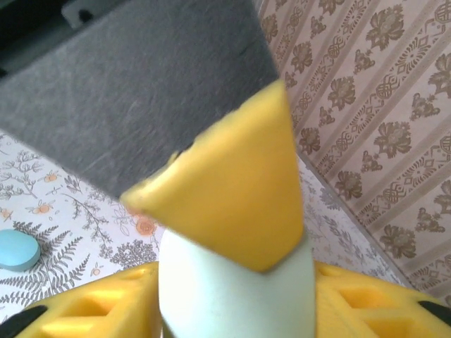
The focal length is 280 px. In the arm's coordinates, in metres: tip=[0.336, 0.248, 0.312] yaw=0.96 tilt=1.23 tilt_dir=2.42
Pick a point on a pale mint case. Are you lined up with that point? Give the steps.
Pale mint case: at (19, 249)
Going straight down, the gripper lands at: (231, 273)
Offset right in the picture: about -0.177 m
Offset up in the picture: about 0.124 m
Picture right, in the arm's axes = (cos(yaw), sin(yaw)) = (cos(0.96), sin(0.96)) = (0.574, 0.819)
Picture up, in the arm's axes = (-sin(yaw), cos(yaw)) = (-0.819, 0.574)
Move = offset right * picture right + offset up * picture up = -0.177 * (0.574, 0.819) + 0.124 * (-0.819, 0.574) = (-0.203, -0.074) m
New position = tip + move = (0.336, 0.248) + (-0.203, -0.074) = (0.133, 0.174) m
Length of the move = sqrt((-0.203)^2 + (-0.074)^2) = 0.216 m
Lined up (within 0.02 m)? 0.216 >= 0.02, so no
